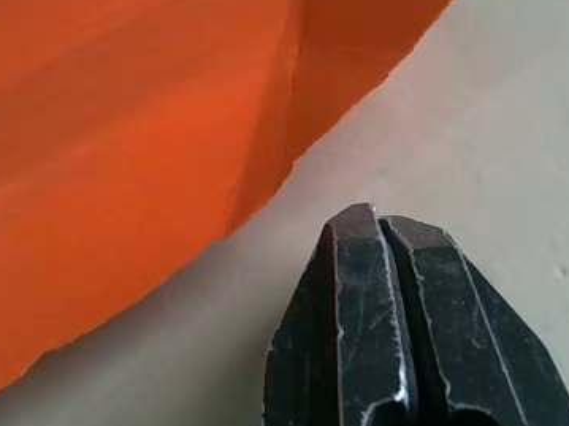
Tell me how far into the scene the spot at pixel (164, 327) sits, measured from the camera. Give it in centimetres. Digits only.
10.7
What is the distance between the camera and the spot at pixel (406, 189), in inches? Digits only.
4.8
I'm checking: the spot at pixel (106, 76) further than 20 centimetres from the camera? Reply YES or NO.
NO
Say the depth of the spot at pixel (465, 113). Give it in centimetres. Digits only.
12.8
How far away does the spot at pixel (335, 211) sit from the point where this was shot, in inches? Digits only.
4.7
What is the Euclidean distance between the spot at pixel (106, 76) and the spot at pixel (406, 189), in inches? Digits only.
2.7
